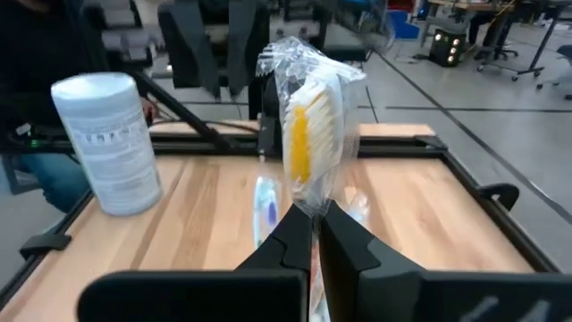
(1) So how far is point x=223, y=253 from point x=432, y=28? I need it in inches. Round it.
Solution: 232
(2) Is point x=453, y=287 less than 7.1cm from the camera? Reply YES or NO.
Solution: YES.
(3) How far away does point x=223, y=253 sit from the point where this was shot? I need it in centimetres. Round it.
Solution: 44
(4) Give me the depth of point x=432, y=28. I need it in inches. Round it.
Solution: 200
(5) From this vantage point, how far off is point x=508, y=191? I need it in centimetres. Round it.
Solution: 54
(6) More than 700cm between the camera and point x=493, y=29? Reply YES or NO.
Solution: NO.
